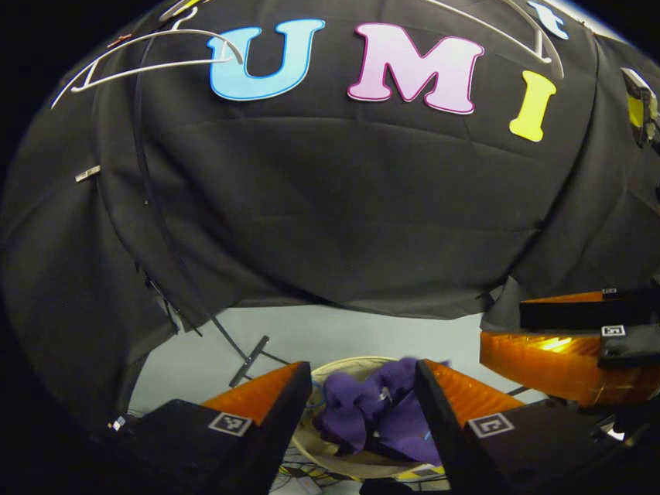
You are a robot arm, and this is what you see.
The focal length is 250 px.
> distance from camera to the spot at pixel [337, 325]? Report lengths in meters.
Approximately 0.973 m.
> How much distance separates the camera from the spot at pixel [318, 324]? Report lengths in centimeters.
Approximately 99.7 cm.
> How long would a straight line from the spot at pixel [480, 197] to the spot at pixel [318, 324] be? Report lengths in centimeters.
Approximately 82.4 cm.
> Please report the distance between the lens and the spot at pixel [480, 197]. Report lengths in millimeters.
Approximately 642 mm.
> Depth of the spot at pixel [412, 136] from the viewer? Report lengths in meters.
Approximately 0.551 m.
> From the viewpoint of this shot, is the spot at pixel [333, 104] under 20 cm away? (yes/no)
No.
